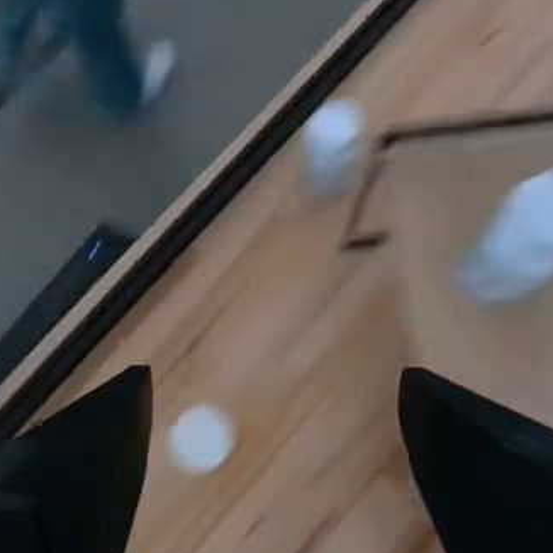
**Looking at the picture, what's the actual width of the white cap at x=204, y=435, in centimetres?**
4.5

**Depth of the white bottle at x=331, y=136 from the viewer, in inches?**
17.1

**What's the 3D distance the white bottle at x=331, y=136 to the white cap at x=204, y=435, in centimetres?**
25.0

